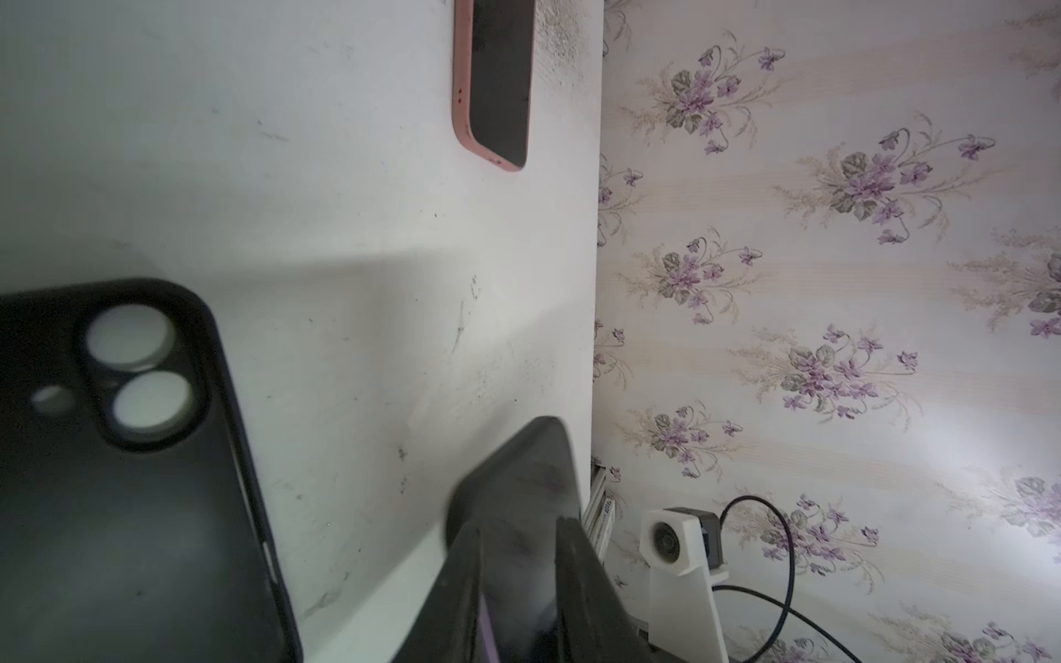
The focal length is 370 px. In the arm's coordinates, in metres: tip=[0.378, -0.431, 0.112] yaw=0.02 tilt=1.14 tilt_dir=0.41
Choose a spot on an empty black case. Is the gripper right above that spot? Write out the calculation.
Empty black case: pixel (115, 488)
Where the gripper would land: (286, 457)
Offset right in the image: about -0.046 m
Offset up in the image: about 0.012 m, ignoring height (the point only appears below the landing spot because of the viewpoint)
Image right, in the arm's axes = (cos(yaw), sin(yaw)) = (cos(0.02), sin(0.02)) = (1.000, 0.020)
Image up, in the arm's axes = (-sin(yaw), cos(yaw)) = (-0.020, 1.000)
Move = offset right * image right + offset up * image up = -0.046 * (1.000, 0.020) + 0.012 * (-0.020, 1.000) = (-0.046, 0.011) m
Target = tip + move = (0.378, -0.431) + (-0.046, 0.011) = (0.332, -0.420) m
Distance to move = sqrt((-0.046)^2 + 0.011^2) = 0.047 m
Lined up (within 0.02 m)? 0.047 >= 0.02, so no
